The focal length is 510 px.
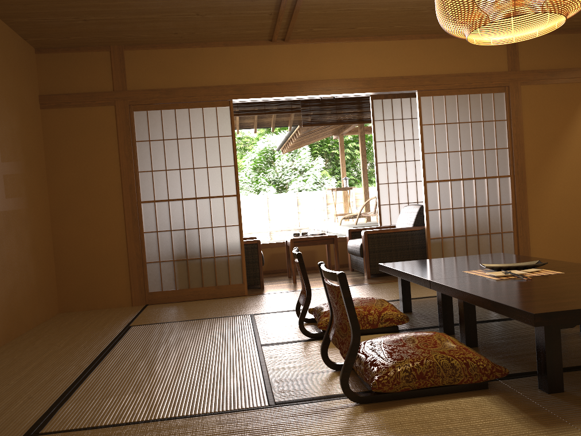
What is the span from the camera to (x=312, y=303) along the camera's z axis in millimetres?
4384

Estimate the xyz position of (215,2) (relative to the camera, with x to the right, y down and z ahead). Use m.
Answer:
(-0.60, -1.71, 4.08)

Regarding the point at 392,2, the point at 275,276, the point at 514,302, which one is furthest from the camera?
the point at 275,276

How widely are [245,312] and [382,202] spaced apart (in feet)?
27.6

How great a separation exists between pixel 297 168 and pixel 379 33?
1364cm

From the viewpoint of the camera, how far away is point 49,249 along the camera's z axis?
4733 millimetres

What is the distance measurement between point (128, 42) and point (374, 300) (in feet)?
10.9

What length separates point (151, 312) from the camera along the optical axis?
450cm

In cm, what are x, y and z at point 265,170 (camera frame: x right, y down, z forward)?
(-86, -163, 1747)

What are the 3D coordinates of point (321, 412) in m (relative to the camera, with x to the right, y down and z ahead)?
(0.12, 0.77, 2.01)

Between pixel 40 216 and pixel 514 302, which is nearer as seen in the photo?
pixel 514 302

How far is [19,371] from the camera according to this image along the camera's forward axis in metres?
2.93

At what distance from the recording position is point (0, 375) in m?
2.88

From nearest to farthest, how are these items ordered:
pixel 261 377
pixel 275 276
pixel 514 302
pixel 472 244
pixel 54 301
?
pixel 514 302 → pixel 261 377 → pixel 54 301 → pixel 275 276 → pixel 472 244

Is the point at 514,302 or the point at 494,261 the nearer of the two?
the point at 514,302

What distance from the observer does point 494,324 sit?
10.5 ft

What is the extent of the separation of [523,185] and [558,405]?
12.8 ft

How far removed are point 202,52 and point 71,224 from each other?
208cm

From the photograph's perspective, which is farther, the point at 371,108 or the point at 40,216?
the point at 371,108

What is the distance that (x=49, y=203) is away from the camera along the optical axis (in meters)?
4.82

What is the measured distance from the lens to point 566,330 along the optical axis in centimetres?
294

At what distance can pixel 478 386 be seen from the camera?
6.94 feet

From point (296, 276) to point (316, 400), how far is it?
4.12 meters
